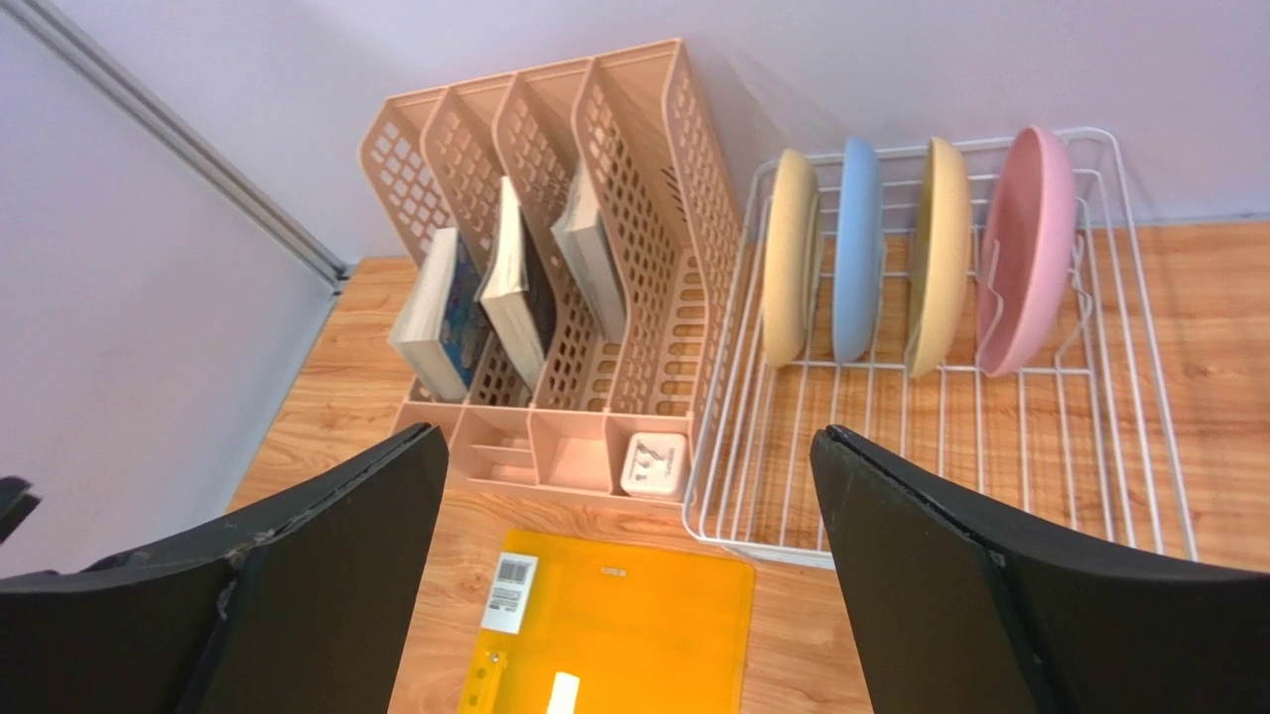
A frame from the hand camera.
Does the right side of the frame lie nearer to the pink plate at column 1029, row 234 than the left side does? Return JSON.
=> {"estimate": "yes"}
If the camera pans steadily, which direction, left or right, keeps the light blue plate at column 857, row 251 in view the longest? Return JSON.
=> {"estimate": "right"}
